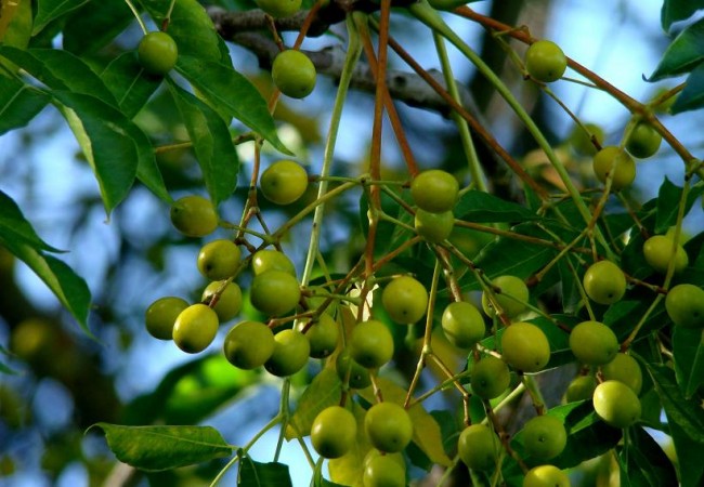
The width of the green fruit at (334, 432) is 1.3 cm.
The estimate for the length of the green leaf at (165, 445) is 4.4 cm.
